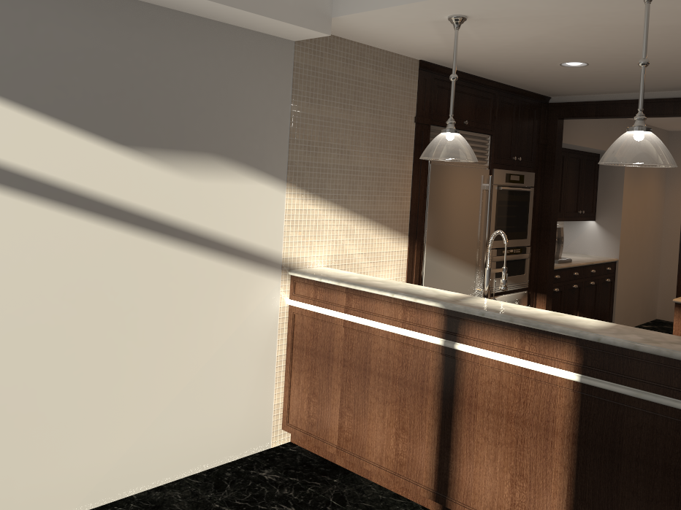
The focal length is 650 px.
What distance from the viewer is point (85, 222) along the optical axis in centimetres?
301

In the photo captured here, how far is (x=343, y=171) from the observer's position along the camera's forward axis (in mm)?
4237

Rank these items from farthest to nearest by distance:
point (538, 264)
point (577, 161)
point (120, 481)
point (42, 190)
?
point (577, 161), point (538, 264), point (120, 481), point (42, 190)

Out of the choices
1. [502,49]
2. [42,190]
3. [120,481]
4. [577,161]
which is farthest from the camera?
[577,161]

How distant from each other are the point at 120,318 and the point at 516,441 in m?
1.96

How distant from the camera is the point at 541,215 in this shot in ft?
20.9

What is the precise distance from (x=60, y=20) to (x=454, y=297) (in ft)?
7.62

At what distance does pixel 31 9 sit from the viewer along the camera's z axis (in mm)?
2687

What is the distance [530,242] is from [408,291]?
313cm

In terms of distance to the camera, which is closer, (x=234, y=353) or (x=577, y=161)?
(x=234, y=353)

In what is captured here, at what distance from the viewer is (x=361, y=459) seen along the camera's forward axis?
3685mm

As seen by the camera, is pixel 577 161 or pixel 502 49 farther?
pixel 577 161

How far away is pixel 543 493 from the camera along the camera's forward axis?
2.96 meters

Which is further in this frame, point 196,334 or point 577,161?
point 577,161

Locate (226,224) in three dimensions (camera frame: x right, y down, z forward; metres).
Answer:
(-0.64, -0.17, 3.61)

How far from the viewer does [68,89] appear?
2.85 m

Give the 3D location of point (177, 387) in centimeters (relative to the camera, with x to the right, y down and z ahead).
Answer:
(-87, 70, 352)

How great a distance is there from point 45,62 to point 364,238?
2.38 meters

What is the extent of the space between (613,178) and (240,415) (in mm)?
5858

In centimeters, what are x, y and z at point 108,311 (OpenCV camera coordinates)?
(-113, 27, 316)

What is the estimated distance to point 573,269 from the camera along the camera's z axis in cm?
700

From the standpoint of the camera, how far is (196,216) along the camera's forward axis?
3.45 metres

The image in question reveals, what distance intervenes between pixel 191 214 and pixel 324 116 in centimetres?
114
